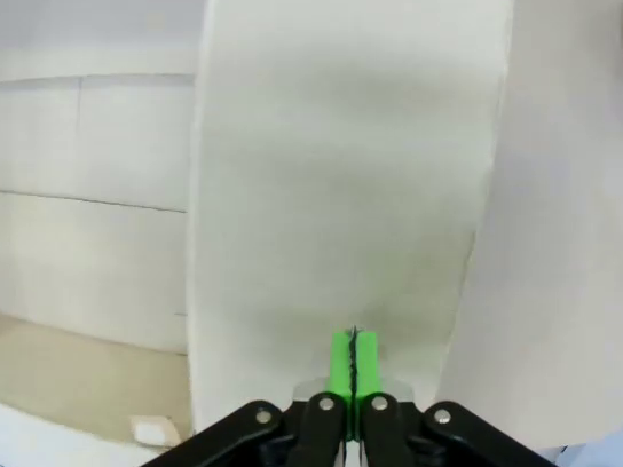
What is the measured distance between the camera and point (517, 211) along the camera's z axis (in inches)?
11.23

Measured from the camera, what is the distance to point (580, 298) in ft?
1.003

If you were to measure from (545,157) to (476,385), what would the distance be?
20.7 cm

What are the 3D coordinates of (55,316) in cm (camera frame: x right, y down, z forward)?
(-23.6, 7.4, 31.9)

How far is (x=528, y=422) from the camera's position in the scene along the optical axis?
0.347 meters

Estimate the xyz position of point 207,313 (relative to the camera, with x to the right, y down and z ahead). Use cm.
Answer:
(-5.3, 4.0, 20.0)

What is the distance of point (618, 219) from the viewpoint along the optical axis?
284mm

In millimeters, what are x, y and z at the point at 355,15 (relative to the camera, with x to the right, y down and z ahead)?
(18, -92, 155)

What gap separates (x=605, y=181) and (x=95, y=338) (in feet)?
1.514

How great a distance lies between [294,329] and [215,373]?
5.4cm

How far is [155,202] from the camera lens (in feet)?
0.946

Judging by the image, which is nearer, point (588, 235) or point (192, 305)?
point (192, 305)

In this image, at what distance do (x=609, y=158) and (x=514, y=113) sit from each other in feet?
0.330

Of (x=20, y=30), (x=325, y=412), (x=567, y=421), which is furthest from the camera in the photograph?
(x=567, y=421)

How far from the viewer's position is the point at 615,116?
0.260m

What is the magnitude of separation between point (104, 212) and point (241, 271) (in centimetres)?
16.4

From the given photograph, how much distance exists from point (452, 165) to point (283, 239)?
8.3cm

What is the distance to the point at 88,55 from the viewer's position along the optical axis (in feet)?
0.838

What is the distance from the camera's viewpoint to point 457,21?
0.152m

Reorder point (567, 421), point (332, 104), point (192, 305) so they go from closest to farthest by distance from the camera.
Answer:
1. point (332, 104)
2. point (192, 305)
3. point (567, 421)

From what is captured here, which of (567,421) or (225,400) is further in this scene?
(567,421)

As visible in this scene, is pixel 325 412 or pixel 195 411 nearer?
pixel 325 412

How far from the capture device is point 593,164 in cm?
27.2
